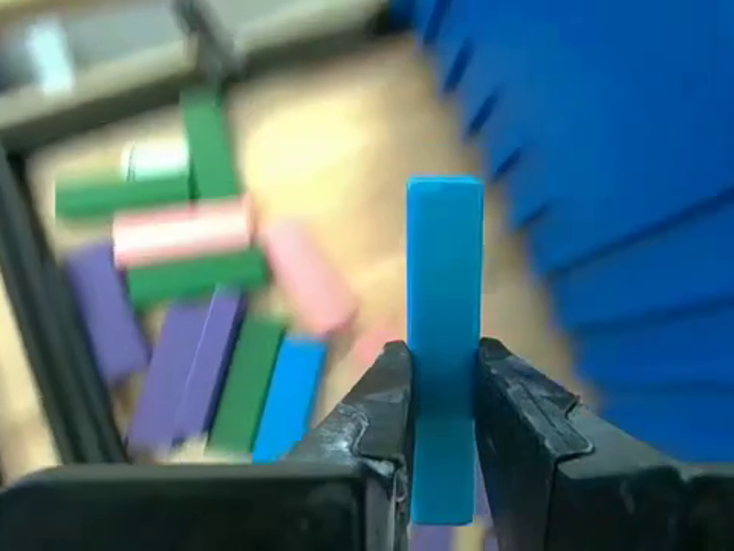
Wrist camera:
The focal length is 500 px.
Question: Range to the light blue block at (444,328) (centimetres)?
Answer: 9.7

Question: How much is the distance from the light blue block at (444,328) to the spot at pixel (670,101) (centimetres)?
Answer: 12.4

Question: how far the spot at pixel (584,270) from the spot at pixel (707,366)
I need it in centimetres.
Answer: 7.6

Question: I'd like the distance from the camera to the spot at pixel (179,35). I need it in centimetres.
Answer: 32.6

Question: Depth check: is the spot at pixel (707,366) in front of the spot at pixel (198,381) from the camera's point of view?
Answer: Yes

